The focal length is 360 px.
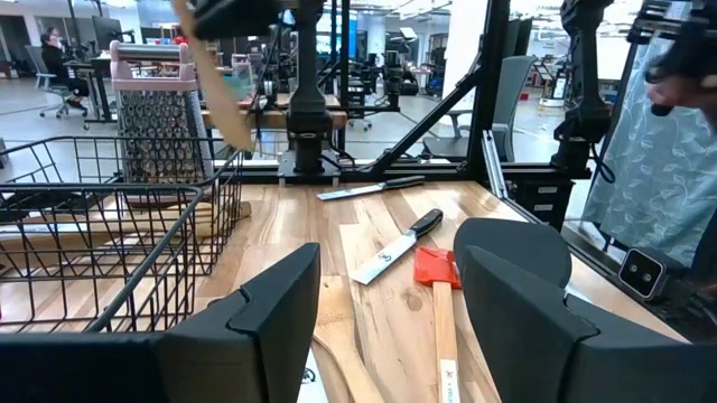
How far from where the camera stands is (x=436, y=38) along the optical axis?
4.220 meters

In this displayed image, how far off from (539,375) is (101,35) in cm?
492.9

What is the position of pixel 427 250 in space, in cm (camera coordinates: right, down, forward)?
(8.9, 6.0, 48.6)

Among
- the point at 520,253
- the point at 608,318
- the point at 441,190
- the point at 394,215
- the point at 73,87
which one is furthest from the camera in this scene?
the point at 73,87

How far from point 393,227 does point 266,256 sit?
20.8 cm

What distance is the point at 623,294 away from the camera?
40.9 cm

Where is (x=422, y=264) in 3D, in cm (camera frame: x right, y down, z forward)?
(7.8, 7.5, 45.7)

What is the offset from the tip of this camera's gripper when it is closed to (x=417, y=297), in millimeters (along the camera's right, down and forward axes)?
(52, 83, 294)

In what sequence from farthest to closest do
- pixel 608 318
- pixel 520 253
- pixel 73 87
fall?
pixel 73 87 > pixel 520 253 > pixel 608 318

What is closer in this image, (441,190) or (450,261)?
(450,261)

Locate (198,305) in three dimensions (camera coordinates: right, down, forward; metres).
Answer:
(-0.169, 0.104, 0.377)

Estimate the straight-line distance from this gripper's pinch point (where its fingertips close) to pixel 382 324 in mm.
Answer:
266

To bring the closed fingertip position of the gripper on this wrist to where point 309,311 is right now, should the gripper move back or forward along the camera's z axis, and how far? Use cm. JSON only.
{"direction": "back", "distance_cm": 2.0}

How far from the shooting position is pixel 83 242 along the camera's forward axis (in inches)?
18.42

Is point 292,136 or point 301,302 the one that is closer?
point 301,302

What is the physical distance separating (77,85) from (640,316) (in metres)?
4.889

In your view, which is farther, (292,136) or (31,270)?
(292,136)

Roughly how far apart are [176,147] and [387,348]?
0.518 m

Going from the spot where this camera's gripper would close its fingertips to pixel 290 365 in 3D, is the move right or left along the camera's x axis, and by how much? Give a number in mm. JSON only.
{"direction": "left", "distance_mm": 25}

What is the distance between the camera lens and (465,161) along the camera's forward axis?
2.765ft

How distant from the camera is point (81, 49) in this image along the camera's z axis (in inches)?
148.82

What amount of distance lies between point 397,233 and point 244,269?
0.234 m

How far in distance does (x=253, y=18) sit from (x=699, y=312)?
0.553m

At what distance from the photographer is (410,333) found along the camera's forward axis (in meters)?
0.346

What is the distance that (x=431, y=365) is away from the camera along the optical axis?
0.310m

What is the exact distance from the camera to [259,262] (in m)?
0.457

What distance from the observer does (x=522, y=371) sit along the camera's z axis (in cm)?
7.4
